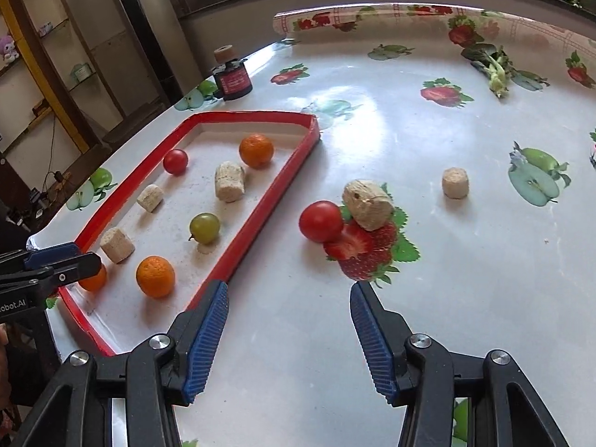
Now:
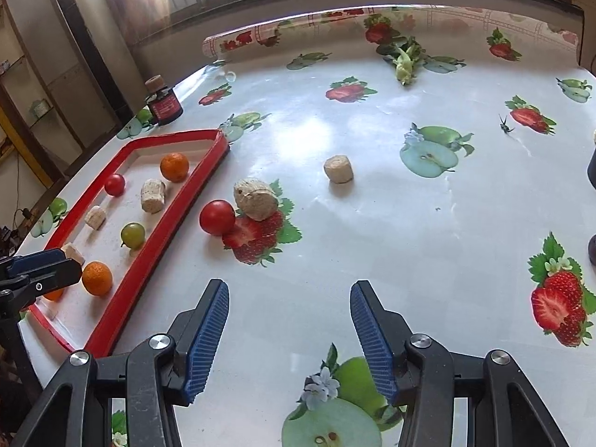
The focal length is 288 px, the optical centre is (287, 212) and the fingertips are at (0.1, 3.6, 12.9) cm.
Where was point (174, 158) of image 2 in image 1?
[258, 141]
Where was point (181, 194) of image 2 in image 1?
[273, 186]
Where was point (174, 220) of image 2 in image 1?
[262, 217]
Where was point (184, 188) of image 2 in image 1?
[275, 179]
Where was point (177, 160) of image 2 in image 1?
[262, 143]
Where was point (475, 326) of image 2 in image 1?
[572, 366]
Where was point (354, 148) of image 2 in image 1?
[463, 160]
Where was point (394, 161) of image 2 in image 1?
[504, 181]
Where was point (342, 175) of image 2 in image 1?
[459, 190]
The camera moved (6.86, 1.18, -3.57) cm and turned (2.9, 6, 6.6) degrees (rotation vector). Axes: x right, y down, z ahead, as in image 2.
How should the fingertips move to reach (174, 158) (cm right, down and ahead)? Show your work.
Same point in image 1: (258, 141)
Lens distortion: too large to triangulate
Depth by eye ≈ 32.2 cm
Right of the camera ≈ -13.6 cm
Down from the camera ≈ -6.4 cm
Offset = (right, down, depth) - fingertips = (-13.6, -6.4, 32.2) - (0.1, 3.6, 12.9) = (-13.7, -10.0, 19.3) cm
Between the fingers? no
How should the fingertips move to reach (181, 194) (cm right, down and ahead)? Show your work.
Same point in image 1: (273, 186)
Lens distortion: too large to triangulate
Depth by eye ≈ 27.8 cm
Right of the camera ≈ -10.7 cm
Down from the camera ≈ -1.8 cm
Offset = (right, down, depth) - fingertips = (-10.7, -1.8, 27.8) - (0.1, 3.6, 12.9) = (-10.8, -5.4, 14.9) cm
Between the fingers? no
